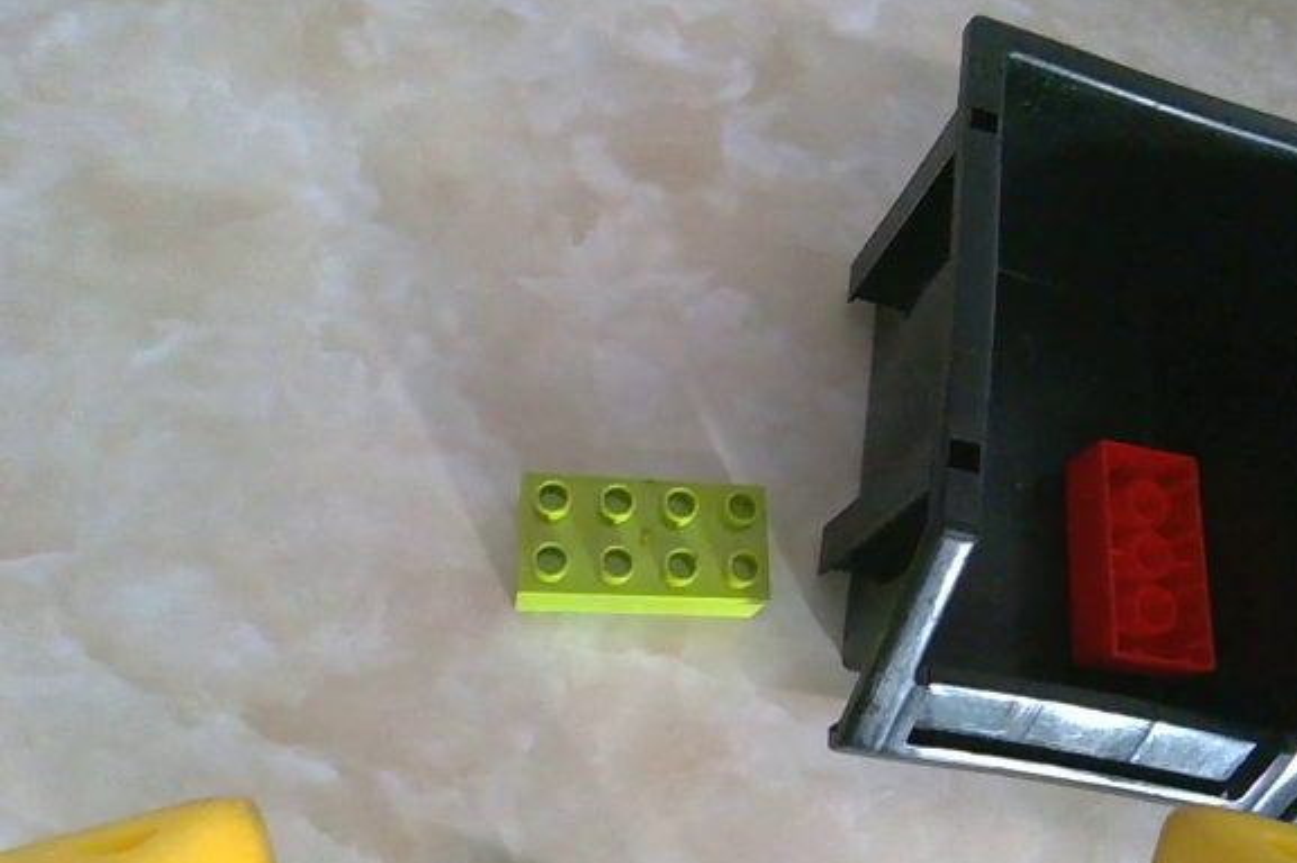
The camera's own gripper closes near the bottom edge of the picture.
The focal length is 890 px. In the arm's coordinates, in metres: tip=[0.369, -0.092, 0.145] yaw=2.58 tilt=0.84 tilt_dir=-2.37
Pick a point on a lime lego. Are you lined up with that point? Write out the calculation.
Lime lego: at (641, 542)
Spot straight below the gripper: (568, 849)
Offset right in the image ≈ 0.012 m
Offset up in the image ≈ 0.073 m
Image right, in the arm's axes = (cos(yaw), sin(yaw)) = (cos(2.58), sin(2.58)) = (-0.846, 0.533)
Image up, in the arm's axes = (-sin(yaw), cos(yaw)) = (-0.533, -0.846)
Move = offset right × image right + offset up × image up = 0.012 × (-0.846, 0.533) + 0.073 × (-0.533, -0.846) = (-0.049, -0.055) m
Target = tip + move = (0.369, -0.092) + (-0.049, -0.055) = (0.320, -0.147) m
Length of the move = √((-0.049)² + (-0.055)²) = 0.074 m
Lined up (within 0.02 m)? 0.074 ≥ 0.02, so no
